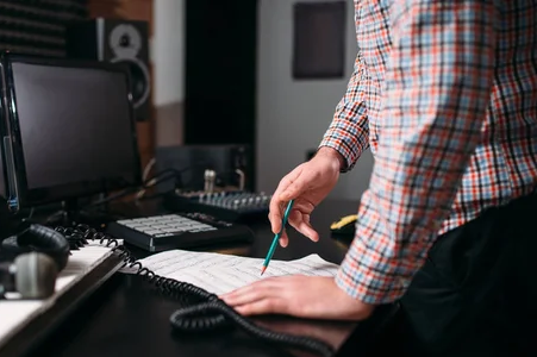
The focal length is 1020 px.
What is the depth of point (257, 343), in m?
1.149
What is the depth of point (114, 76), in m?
2.048
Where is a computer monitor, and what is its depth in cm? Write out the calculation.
Location: (70, 129)
Edges: (47, 58), (92, 194)
Size in pixels = √((92 − 47)² + (194 − 58)²) = 143 px
True size ≈ 26.4 cm
Distance from the camera = focal length × true size ÷ size in pixels = 1020 × 26.4 ÷ 143 = 188.3 cm
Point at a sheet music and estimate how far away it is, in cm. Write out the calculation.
Location: (229, 269)
Edges: (141, 262), (336, 269)
Size in pixels = √((336 − 141)² + (269 − 262)²) = 195 px
True size ≈ 27.3 cm
Distance from the camera = focal length × true size ÷ size in pixels = 1020 × 27.3 ÷ 195 = 142.8 cm
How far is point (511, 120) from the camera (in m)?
1.255
